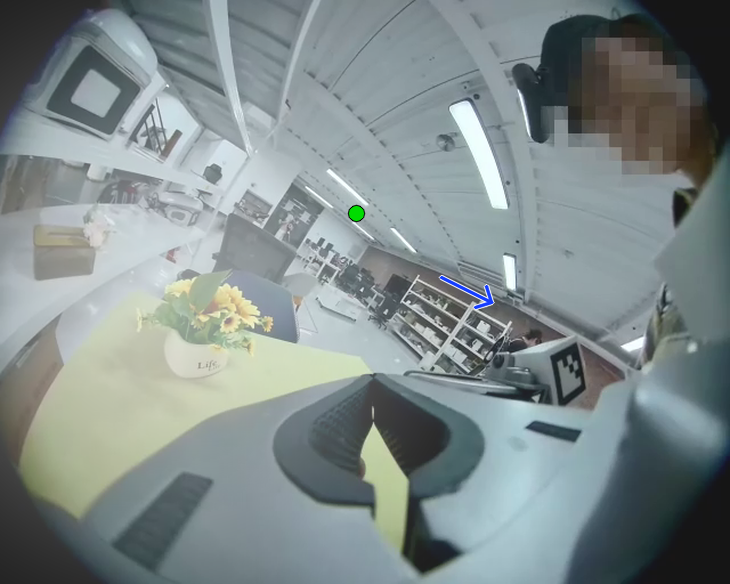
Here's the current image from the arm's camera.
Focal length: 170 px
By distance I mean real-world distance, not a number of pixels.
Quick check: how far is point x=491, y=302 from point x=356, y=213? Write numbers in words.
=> Three hundred ninety-three centimetres
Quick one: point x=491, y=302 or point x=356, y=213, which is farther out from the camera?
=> Point x=356, y=213
